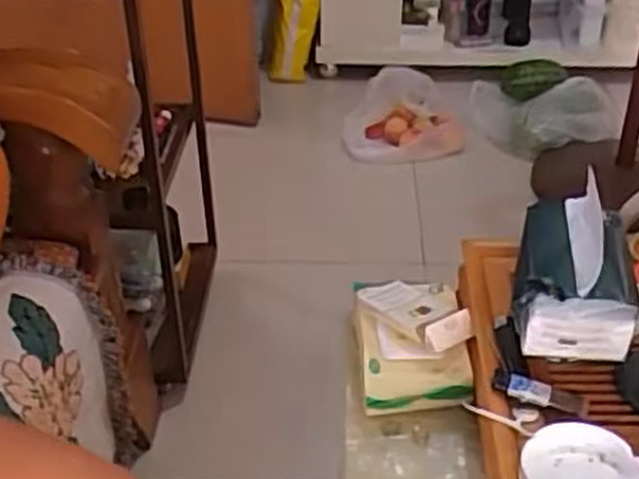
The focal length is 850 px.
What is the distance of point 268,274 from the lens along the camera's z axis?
1.59m

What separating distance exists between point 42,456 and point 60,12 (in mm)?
872

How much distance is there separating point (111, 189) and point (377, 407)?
64.9 centimetres

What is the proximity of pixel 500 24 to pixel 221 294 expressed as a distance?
123.5 centimetres

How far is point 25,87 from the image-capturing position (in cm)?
95.2

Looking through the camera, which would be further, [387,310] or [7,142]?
[7,142]

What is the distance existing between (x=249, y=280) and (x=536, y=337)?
0.98 meters

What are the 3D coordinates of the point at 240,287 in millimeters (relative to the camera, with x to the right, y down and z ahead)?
(-146, 92, 1614)

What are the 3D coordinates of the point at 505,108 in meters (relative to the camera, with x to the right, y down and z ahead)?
(0.481, -0.334, 2.190)

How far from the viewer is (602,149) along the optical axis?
2009mm

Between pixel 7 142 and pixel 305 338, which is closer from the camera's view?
pixel 7 142

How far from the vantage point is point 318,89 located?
2.35 m

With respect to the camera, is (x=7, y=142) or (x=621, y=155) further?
(x=621, y=155)

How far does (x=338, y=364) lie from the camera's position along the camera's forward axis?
5.099 ft

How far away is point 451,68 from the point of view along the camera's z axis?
2399 millimetres

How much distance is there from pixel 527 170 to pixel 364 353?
1383 mm

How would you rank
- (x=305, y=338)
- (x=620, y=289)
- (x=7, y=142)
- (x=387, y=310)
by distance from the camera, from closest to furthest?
(x=620, y=289) → (x=387, y=310) → (x=7, y=142) → (x=305, y=338)

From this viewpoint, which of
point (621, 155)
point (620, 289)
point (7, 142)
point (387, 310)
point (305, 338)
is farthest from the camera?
point (621, 155)

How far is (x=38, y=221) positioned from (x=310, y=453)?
776 mm

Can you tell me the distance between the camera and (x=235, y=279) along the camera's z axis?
5.315 feet

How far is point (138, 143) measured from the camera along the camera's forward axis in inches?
50.84

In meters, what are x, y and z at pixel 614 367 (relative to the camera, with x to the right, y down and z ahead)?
(0.253, 0.110, 0.707)

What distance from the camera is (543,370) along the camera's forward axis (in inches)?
28.18
